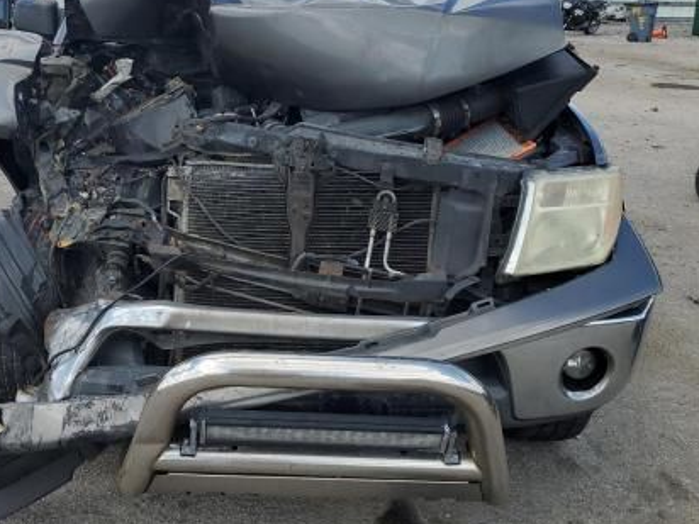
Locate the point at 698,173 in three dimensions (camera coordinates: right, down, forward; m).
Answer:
(2.48, -0.64, 6.24)

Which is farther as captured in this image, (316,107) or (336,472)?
(316,107)

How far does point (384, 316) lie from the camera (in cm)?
230

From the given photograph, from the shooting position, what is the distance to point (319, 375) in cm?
184

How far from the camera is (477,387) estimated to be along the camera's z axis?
1926mm

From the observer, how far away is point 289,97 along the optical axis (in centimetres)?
252

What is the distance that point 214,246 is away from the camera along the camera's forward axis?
2.31 meters

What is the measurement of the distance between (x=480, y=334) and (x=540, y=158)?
0.72 metres

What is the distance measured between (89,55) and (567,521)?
2180mm

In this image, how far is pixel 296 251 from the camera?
7.69 feet

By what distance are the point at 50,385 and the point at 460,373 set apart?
1021 millimetres

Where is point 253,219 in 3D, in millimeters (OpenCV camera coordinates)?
(-266, -118, 2329)

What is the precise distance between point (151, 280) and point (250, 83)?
2.24 ft

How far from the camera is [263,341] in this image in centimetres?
225

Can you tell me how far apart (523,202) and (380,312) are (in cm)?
49

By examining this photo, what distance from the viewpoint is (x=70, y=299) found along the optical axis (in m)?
2.54

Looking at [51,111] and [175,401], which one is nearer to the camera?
[175,401]

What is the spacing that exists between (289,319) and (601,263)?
883 millimetres

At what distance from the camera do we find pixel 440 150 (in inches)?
90.5

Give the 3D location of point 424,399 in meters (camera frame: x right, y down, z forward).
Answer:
(0.19, 0.35, 2.19)
